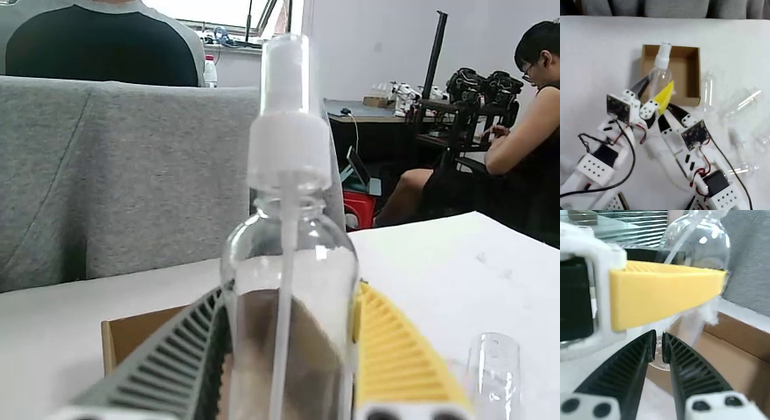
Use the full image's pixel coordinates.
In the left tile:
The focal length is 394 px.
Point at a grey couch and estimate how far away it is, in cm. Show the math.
Pixel: (106, 175)
Endpoints: (129, 84), (129, 272)
Span in pixels = 272 - 84 = 188 px
Actual span ~ 21.8 cm
Distance = focal length * actual span / span in pixels = 394 * 21.8 / 188 = 45.7 cm
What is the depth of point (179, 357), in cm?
9.2
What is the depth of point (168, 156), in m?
0.452
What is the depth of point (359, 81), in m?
2.533
